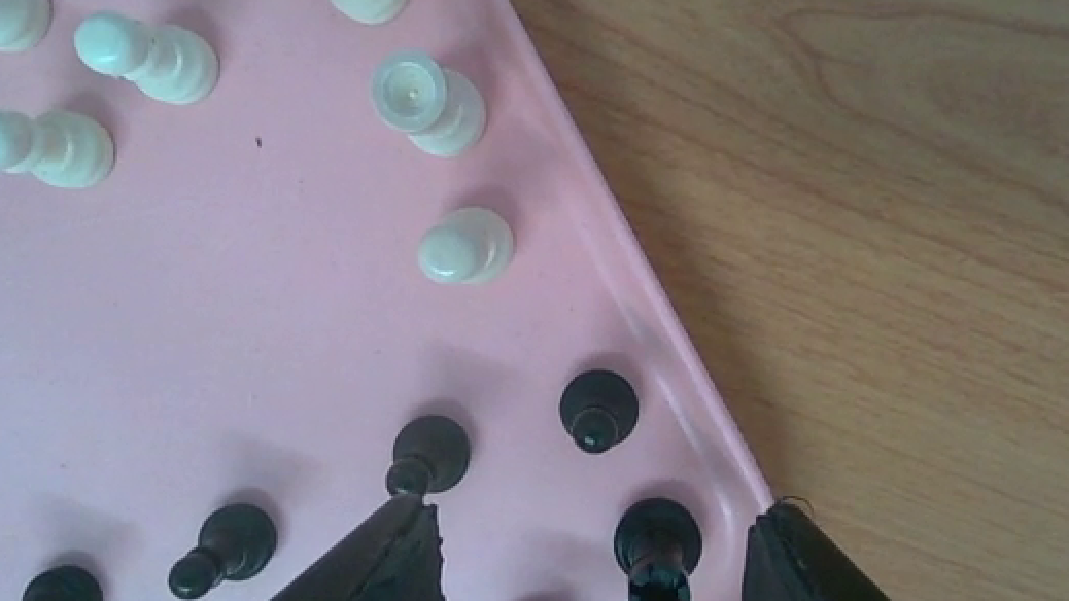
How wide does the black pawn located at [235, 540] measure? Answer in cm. About 1.3 cm.
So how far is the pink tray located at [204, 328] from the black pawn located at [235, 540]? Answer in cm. About 4.4 cm.
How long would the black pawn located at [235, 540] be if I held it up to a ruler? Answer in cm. About 2.1 cm.
